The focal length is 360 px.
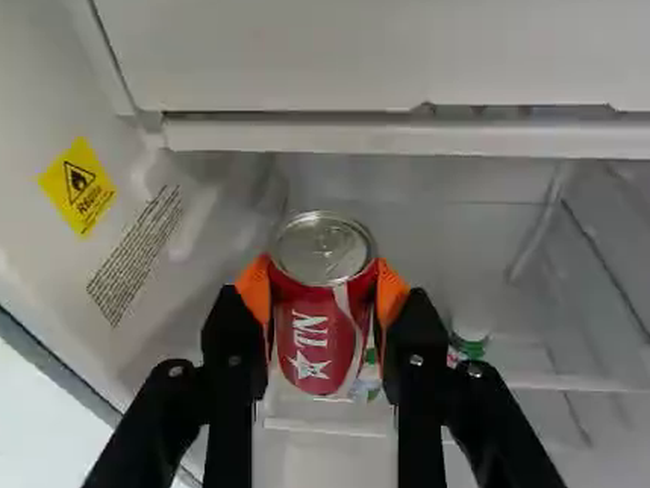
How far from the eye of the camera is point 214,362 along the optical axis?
0.132 m

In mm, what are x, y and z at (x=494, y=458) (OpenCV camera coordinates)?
(47, 60, 106)

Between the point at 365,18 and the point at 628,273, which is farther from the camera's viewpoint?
the point at 628,273

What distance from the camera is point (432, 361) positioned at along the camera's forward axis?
0.444 feet

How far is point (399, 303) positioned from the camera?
0.161 meters

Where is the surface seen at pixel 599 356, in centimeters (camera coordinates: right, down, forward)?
(31.0, 12.7, 41.6)

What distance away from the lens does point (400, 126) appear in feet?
0.538

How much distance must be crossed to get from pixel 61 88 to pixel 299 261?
4.91 inches

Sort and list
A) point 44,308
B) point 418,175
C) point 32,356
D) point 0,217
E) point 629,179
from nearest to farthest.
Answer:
point 0,217
point 44,308
point 32,356
point 629,179
point 418,175

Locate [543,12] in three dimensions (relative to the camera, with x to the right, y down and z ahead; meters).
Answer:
(0.077, -0.082, 0.120)

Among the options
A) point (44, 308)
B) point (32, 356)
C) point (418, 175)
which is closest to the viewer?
point (44, 308)

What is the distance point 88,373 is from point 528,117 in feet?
0.780

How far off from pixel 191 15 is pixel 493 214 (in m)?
0.524

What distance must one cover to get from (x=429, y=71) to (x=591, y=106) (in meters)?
0.077

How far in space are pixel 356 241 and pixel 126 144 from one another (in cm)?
12.7

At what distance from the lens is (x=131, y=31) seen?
0.137m

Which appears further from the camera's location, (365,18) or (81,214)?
(81,214)

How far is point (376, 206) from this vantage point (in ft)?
1.920

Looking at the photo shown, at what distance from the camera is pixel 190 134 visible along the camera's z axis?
17.7cm

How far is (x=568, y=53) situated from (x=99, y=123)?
7.72 inches

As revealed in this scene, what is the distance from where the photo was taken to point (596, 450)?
0.417 metres

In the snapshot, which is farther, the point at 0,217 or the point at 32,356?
the point at 32,356

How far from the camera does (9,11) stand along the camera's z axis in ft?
0.378
